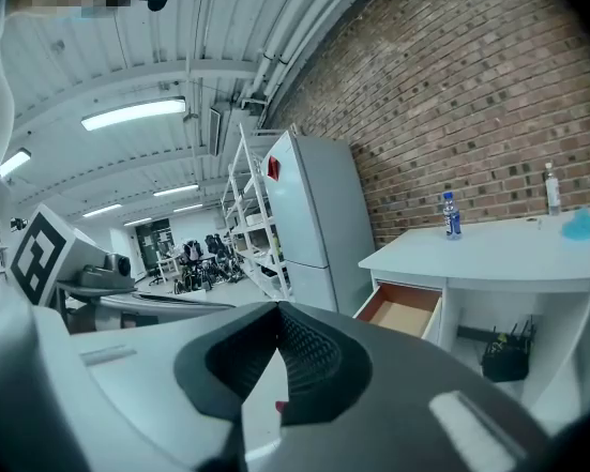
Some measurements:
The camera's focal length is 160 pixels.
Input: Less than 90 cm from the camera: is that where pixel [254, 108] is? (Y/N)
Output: N
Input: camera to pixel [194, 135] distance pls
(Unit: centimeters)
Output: Close to 211.4 cm.
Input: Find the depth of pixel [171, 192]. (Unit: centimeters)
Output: 307.6 cm, roughly.
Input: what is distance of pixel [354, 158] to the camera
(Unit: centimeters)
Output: 118.5 cm, roughly.
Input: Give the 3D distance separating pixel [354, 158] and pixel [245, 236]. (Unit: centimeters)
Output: Somewhere around 160.3 cm.
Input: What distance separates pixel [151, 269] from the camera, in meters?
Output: Looks like 3.754 m.
